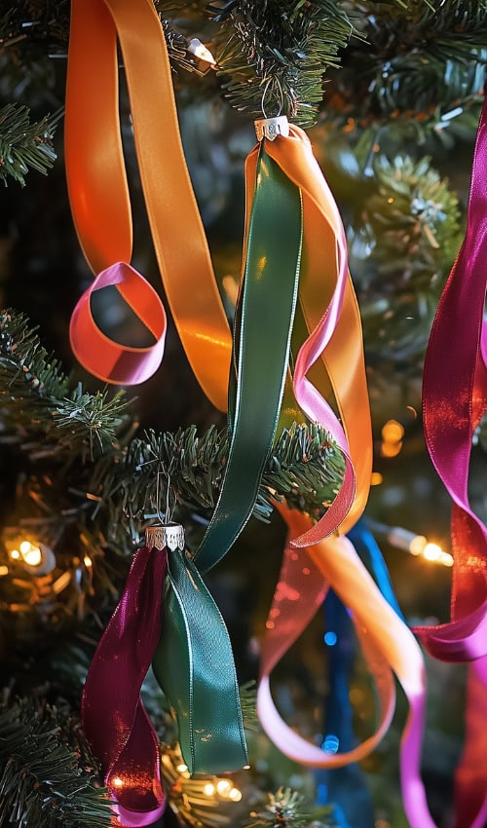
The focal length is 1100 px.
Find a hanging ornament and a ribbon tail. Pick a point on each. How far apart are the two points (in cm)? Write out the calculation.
Hanging ornament: pixel (123, 685), depth ≈ 54.9 cm
Ribbon tail: pixel (258, 349), depth ≈ 53.4 cm
Gap in the image plane ≈ 18.1 cm
Depth gap = 54.9 - 53.4 = 1.5 cm
Distance = √(gap in the image plane² + depth gap²) = √(18.1² + 1.5²) = 18.2 cm
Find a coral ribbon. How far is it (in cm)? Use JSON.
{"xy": [327, 329], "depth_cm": 53.6}
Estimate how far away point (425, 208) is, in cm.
70.5
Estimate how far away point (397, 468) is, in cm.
73.6
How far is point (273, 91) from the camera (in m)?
0.558
